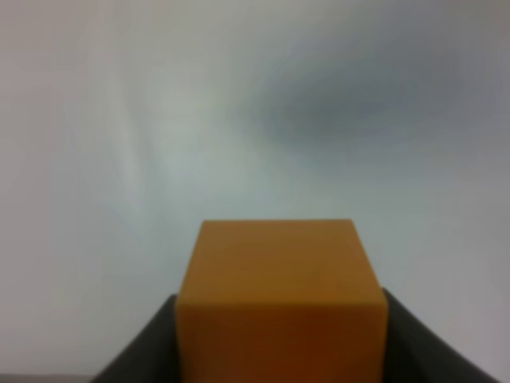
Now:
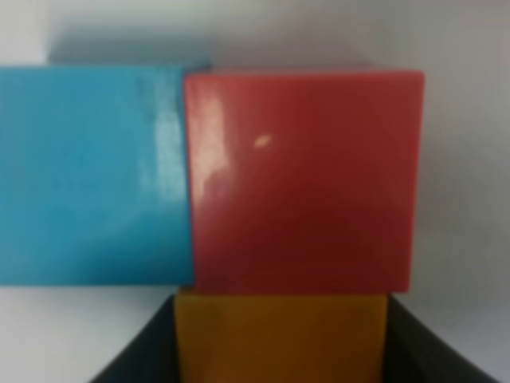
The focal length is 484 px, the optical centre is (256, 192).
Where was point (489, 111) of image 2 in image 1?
out of view
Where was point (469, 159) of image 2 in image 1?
out of view
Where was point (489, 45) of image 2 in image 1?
out of view
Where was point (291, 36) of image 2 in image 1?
out of view
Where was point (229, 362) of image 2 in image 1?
out of view
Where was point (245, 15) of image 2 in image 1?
out of view
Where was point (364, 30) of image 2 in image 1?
out of view
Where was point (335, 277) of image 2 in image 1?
out of view
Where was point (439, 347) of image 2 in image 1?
on the gripper
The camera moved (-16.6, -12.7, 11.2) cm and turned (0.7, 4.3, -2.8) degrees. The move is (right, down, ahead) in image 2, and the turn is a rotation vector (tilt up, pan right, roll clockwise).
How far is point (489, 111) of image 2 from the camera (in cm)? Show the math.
Same point in image 1: out of view, so can't triangulate
Depth by eye ≈ 12.9 cm
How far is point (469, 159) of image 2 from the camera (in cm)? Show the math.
Same point in image 1: out of view, so can't triangulate
Depth by eye ≈ 13.2 cm
